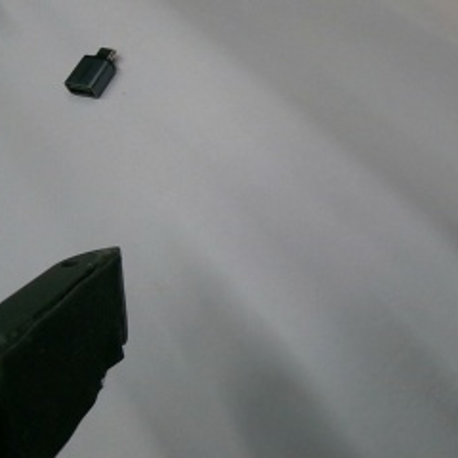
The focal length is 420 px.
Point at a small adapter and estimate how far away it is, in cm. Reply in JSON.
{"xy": [94, 71], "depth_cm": 17.9}
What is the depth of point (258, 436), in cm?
11.8
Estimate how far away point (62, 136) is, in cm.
17.3
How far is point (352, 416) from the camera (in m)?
0.12
